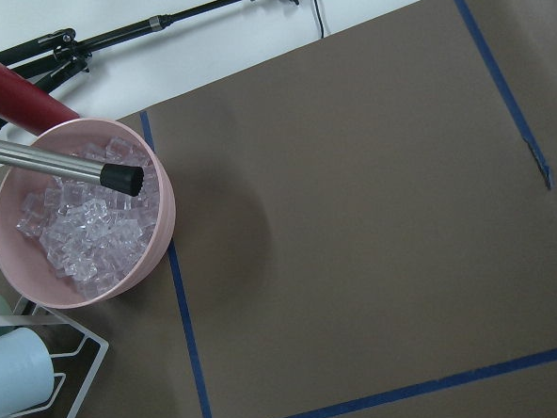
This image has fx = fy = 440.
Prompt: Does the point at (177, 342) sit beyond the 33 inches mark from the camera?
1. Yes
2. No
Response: 2

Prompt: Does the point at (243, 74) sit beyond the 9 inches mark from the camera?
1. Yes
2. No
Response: 1

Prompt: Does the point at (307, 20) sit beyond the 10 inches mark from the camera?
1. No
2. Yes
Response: 2

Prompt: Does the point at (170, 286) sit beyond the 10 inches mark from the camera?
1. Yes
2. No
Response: 1

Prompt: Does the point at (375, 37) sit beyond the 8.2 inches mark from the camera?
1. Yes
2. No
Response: 1

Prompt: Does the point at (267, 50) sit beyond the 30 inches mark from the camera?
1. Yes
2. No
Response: 2

